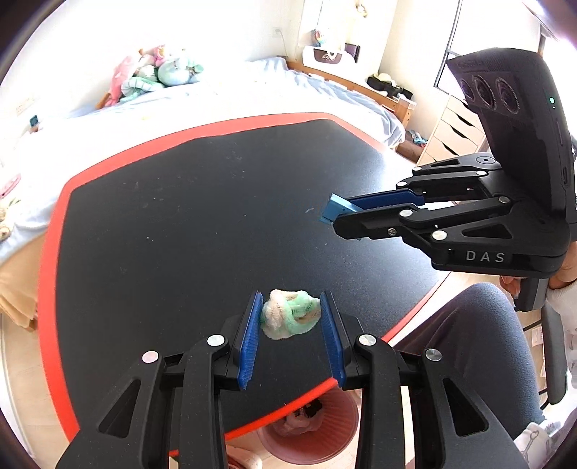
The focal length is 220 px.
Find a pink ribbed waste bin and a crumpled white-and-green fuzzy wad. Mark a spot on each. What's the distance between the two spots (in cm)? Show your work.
Pink ribbed waste bin: pixel (321, 433), depth ~ 40.9 cm
Crumpled white-and-green fuzzy wad: pixel (290, 314), depth ~ 10.7 cm
Offset in the image plane ~ 45.3 cm
Depth offset = 40.9 - 10.7 = 30.2 cm
Straight-line distance = sqrt(offset in the image plane**2 + depth offset**2) = sqrt(45.3**2 + 30.2**2) = 54.4 cm
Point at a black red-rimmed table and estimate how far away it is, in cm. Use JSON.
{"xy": [202, 202], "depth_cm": 27.6}
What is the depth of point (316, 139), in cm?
42.8
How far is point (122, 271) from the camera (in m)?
0.199
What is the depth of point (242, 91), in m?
0.814
